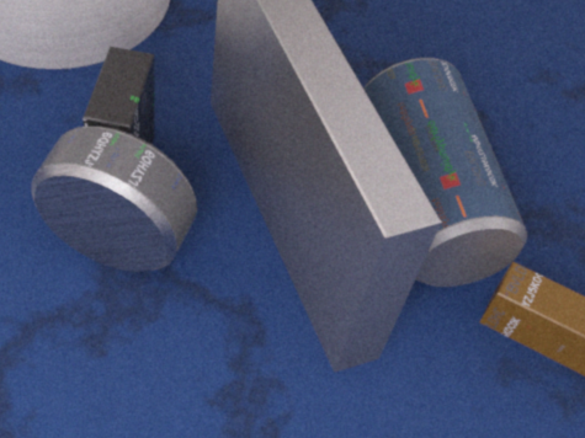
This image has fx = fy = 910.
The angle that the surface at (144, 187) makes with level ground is 32 deg.
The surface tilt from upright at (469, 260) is 0 deg.
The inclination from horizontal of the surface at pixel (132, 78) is 0 deg.
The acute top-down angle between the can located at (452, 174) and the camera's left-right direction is 78 deg.
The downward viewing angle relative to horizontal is 54 deg.
